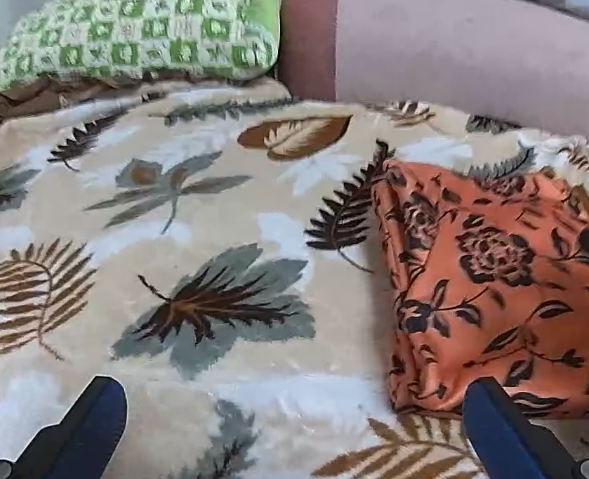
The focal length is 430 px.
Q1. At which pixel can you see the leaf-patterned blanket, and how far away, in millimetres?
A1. 168,227, 414 mm

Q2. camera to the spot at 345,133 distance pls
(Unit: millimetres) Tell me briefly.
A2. The spot at 345,133 sits about 570 mm away.

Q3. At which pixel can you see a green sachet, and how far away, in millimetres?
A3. No green sachet in view, so I can't say.

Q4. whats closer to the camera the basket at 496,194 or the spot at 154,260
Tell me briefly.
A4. I can't see the basket here.

